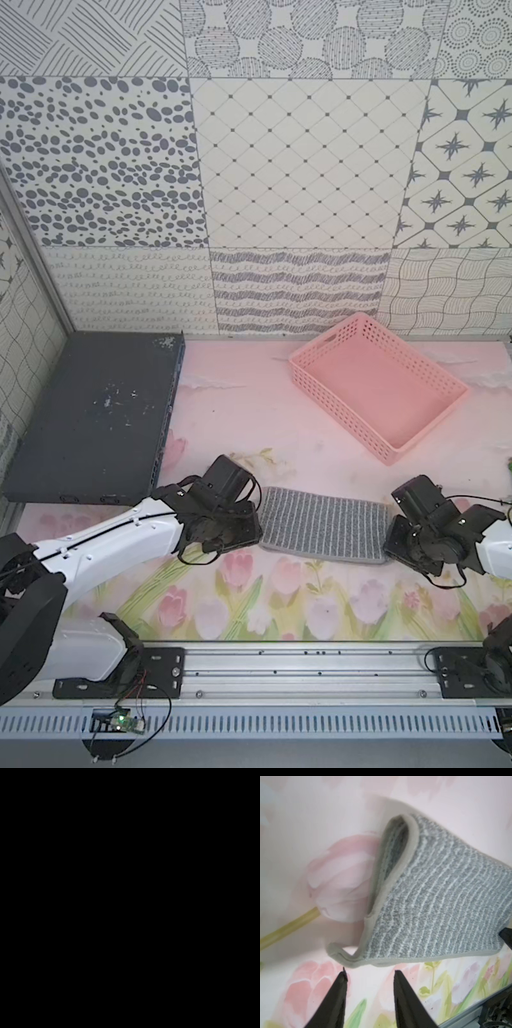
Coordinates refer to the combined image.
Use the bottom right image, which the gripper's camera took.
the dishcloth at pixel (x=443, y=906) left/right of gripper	right
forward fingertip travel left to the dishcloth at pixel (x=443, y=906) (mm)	48
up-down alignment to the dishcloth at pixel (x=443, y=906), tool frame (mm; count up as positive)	+25
